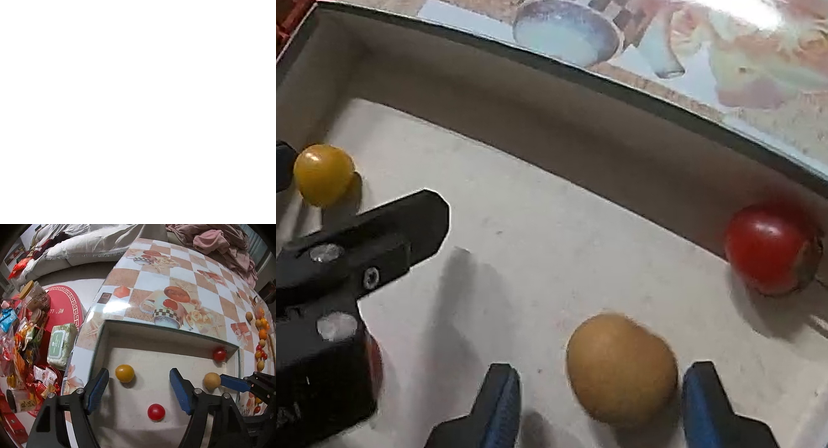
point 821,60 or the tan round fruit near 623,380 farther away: Point 821,60
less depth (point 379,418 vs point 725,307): Point 725,307
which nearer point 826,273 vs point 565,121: Point 826,273
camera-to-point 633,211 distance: 14.2 cm
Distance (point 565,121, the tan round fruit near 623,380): 7.9 cm
